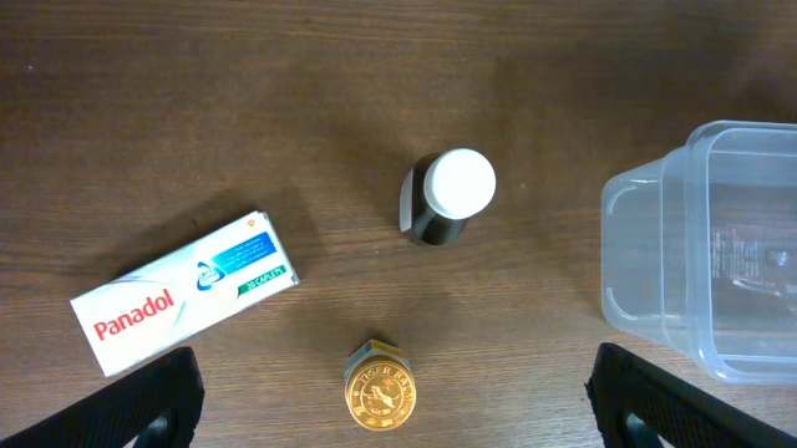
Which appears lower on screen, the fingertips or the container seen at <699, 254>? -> The fingertips are lower in the image.
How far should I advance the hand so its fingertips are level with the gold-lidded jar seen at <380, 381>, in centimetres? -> About 9.3 centimetres along the axis.
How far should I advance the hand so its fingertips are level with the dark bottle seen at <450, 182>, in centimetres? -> About 9.8 centimetres along the axis.
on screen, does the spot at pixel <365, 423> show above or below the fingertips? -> The spot at pixel <365, 423> appears below the fingertips in the shot.
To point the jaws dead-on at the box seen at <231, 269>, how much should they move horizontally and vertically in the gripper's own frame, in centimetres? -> Aligning the claw with the box seen at <231, 269> in the tool frame takes 10.1 centimetres to the left and 5.9 centimetres down.
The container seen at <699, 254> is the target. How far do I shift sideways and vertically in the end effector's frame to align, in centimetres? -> The sideways and vertical offset from the gripper's axis to the container seen at <699, 254> is 15.6 centimetres to the right and 3.3 centimetres down.
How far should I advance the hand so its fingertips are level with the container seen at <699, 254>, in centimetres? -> About 10.9 centimetres along the axis.
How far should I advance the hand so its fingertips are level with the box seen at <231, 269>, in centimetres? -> About 13.6 centimetres along the axis.
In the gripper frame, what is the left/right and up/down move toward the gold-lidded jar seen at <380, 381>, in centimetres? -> Move 1.0 centimetres to the left and 10.5 centimetres down.
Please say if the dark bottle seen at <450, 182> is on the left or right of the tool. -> The answer is right.
